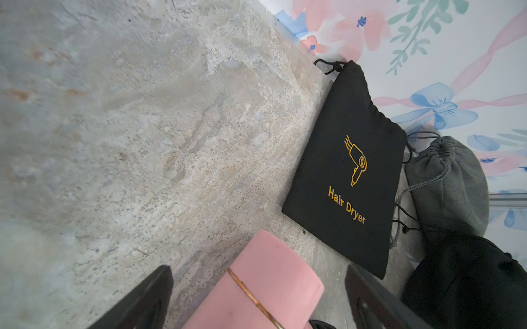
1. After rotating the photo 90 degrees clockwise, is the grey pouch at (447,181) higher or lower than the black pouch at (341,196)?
lower
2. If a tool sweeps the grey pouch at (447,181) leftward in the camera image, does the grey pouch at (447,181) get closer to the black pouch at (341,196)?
yes
